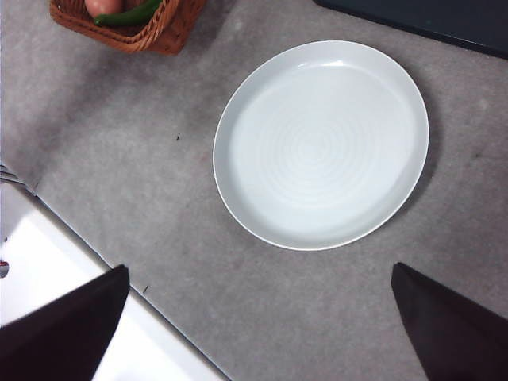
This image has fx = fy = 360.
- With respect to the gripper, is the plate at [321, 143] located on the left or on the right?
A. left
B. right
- B.
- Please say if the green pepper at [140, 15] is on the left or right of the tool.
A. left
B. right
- A.
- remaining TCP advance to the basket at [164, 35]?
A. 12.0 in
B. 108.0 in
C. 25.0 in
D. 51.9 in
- A.
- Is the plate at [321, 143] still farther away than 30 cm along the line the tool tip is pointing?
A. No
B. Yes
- A.
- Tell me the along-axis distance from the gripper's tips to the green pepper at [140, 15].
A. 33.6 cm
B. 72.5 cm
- A.
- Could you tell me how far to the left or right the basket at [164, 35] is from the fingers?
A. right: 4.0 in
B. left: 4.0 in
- B.
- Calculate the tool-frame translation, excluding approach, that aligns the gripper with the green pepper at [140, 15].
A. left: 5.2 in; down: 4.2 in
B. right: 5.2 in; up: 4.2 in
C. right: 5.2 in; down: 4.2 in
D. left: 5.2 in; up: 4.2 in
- D.
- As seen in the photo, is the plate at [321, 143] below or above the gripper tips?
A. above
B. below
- A.
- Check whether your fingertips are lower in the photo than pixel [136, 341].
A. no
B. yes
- A.
